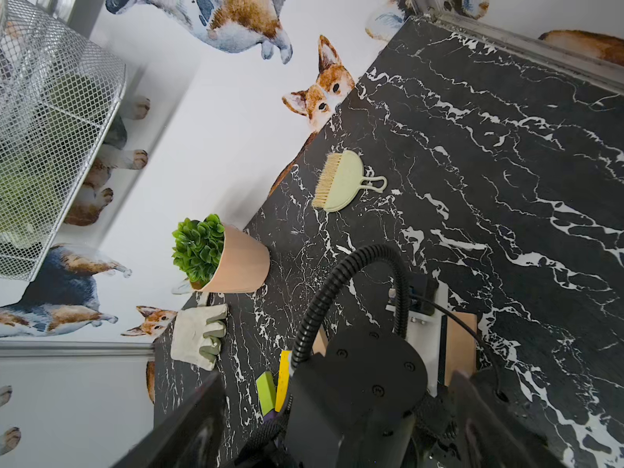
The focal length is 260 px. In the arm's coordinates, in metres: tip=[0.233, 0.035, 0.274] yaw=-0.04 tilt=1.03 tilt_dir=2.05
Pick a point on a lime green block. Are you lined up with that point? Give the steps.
Lime green block: at (266, 387)
Going straight down, the gripper lands at: (496, 363)
Gap right in the image ≈ -0.371 m
Gap up in the image ≈ -0.050 m
Image right, in the arm's axes = (cos(yaw), sin(yaw)) = (cos(-0.04), sin(-0.04)) = (0.999, -0.040)
Image up, in the arm's axes = (-sin(yaw), cos(yaw)) = (0.040, 0.999)
Move = gap right × image right + gap up × image up = -0.371 × (0.999, -0.040) + (-0.050) × (0.040, 0.999) = (-0.373, -0.035) m
New position = tip + move = (0.233, 0.035) + (-0.373, -0.035) = (-0.140, 0.000) m
Length of the move = √((-0.373)² + (-0.035)²) = 0.375 m
Lined up (within 0.02 m)? 0.375 ≥ 0.02, so no
